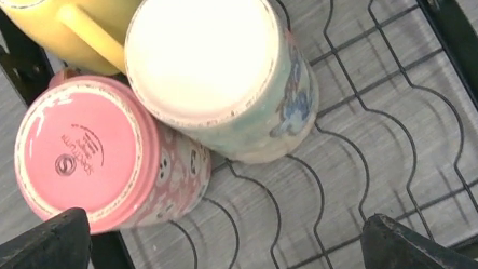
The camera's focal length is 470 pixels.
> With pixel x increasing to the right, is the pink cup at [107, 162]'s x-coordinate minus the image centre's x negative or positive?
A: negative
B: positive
A
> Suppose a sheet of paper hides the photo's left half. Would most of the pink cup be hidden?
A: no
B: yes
B
